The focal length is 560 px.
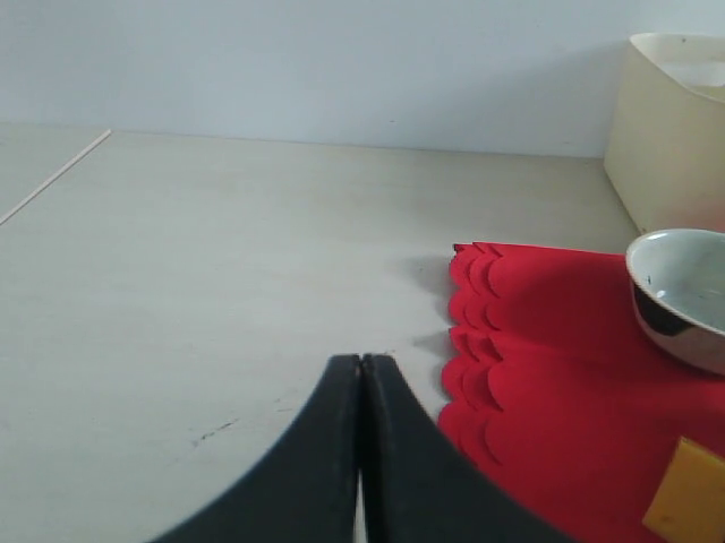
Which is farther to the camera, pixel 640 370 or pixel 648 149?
pixel 648 149

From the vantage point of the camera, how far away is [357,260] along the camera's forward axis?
1.538 feet

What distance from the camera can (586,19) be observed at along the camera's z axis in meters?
0.573

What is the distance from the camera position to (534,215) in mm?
543

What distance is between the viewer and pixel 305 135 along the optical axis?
0.671 meters

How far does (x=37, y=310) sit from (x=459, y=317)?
0.304 m

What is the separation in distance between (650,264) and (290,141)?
430mm

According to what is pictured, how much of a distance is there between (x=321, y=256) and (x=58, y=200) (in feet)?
0.894

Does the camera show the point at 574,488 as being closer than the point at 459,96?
Yes

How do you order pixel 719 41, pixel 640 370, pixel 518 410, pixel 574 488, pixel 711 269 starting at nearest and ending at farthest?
pixel 574 488, pixel 518 410, pixel 640 370, pixel 711 269, pixel 719 41

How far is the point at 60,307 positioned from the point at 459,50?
454mm

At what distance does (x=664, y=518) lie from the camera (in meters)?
0.266

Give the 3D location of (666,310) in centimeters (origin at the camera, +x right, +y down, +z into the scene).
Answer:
(18.5, 3.9, 34.1)

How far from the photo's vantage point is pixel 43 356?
36.7 centimetres

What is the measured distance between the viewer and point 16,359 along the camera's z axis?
0.366 metres

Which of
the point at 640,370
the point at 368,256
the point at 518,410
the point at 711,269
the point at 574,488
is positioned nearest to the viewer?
the point at 574,488

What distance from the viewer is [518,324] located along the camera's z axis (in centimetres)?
39.5

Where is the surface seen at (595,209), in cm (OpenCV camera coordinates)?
(23.2, -3.6, 55.5)

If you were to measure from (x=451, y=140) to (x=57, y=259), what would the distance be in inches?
16.91

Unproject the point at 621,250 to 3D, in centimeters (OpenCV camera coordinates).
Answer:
(22.9, 0.4, 49.3)

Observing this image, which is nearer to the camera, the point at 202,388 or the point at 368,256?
the point at 202,388

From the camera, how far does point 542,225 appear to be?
527mm

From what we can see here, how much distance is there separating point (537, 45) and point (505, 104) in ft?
0.224
